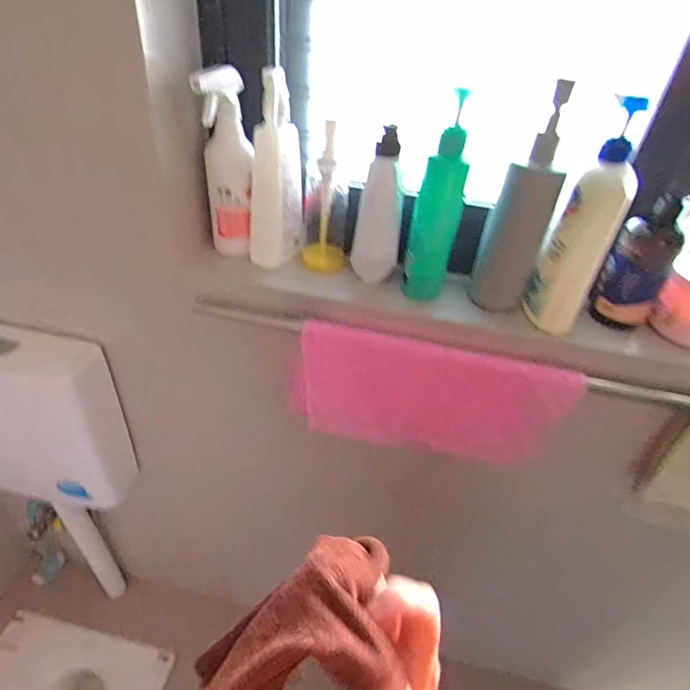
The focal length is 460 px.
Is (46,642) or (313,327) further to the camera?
(46,642)

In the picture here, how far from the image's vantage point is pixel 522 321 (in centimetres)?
61.4

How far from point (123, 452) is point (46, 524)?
42.2cm

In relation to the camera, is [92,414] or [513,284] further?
[92,414]

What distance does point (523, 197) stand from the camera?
1.857ft

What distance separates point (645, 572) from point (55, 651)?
1448 mm

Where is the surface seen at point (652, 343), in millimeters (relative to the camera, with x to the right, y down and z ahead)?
(426, -2, 634)

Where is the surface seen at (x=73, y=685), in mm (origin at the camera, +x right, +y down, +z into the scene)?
(-720, 903, 1213)

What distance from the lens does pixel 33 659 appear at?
120.0cm

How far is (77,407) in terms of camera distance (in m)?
0.735

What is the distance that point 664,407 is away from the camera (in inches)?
22.95

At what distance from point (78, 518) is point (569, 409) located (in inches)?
41.98

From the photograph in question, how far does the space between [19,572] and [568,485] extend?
1.391 meters

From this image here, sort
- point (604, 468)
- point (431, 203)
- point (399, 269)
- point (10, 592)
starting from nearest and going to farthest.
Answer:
point (431, 203)
point (399, 269)
point (604, 468)
point (10, 592)

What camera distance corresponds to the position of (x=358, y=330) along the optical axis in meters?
0.617

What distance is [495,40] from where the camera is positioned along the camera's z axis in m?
0.623

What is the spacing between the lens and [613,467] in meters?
0.698

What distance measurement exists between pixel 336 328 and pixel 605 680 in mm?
1236

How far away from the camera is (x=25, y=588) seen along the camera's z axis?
123.9cm

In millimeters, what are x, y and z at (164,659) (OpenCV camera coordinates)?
(-460, 801, 1164)

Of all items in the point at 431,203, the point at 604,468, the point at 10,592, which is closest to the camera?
the point at 431,203

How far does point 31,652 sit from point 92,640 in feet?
0.467

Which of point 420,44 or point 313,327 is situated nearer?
point 313,327
